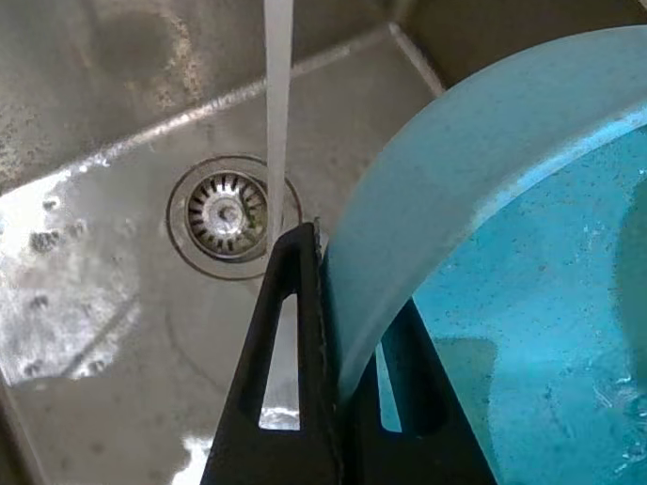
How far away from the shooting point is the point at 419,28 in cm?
59.4

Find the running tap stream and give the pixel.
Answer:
(277, 67)

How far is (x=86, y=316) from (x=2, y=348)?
0.072m

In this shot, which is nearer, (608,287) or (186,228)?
(608,287)

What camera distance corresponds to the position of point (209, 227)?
53.7 centimetres

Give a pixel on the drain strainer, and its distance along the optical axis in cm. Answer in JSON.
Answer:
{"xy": [227, 211], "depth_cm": 54.4}

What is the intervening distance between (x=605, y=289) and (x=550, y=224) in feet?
0.081

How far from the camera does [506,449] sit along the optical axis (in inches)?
6.16

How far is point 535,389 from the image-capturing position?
16.2 cm

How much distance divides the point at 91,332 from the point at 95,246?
75 mm

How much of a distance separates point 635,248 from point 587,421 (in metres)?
0.044

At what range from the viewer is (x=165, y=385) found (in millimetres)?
486

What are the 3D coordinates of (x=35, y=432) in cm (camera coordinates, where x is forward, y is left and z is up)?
(45.6, 22.7, -15.0)

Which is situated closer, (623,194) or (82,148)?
(623,194)

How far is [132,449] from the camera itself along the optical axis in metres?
0.466

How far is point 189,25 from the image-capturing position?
47.2cm

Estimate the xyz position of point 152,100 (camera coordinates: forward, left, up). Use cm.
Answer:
(52.3, 14.8, 12.3)

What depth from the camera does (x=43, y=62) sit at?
1.371 feet
